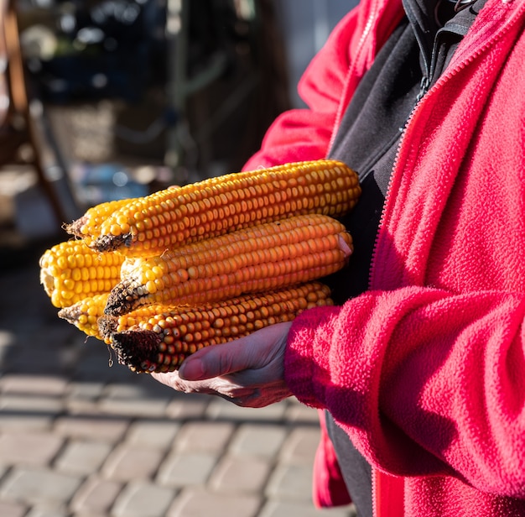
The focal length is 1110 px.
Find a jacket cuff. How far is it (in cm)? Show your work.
Location: (308, 357)
Opposite edges: (305, 404), (311, 309)
Apparent size = √((311 − 305)² + (404 − 309)²) = 95 px
Actual size ≈ 8.0 cm
Depth = focal length × actual size / apparent size = 1110 × 8.0 / 95 = 93.5 cm
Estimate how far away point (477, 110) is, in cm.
93.3
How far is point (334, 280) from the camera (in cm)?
107.8
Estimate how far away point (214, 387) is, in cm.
101.9
